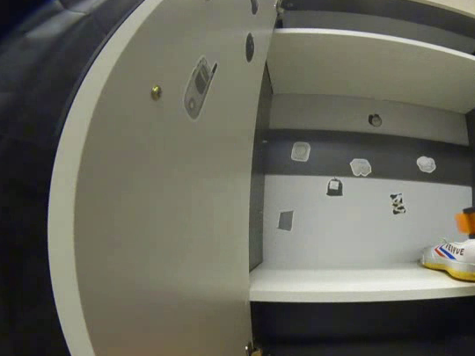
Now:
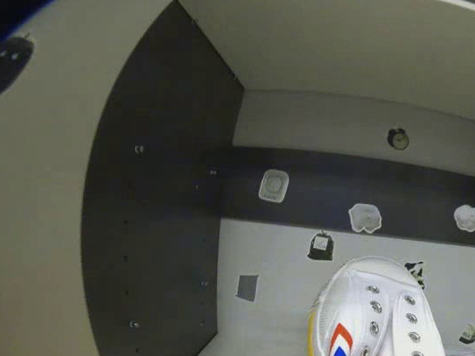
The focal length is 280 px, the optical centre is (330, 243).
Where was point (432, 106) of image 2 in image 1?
[393, 99]
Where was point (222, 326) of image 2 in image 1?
[267, 254]
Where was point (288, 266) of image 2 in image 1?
[313, 203]
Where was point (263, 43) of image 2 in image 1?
[293, 64]
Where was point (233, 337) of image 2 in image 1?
[277, 261]
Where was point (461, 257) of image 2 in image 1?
[425, 189]
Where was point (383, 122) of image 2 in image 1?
[364, 110]
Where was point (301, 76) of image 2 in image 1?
[311, 84]
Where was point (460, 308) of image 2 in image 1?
[431, 224]
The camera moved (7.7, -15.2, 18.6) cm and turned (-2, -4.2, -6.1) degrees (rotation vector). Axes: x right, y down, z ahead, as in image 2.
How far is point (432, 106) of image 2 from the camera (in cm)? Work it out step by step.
In image 1: (393, 99)
Lens distortion: too large to triangulate
Depth by eye ≈ 35.5 cm
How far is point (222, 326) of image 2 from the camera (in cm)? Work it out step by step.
In image 1: (267, 254)
Lens distortion: too large to triangulate
Depth by eye ≈ 38.9 cm
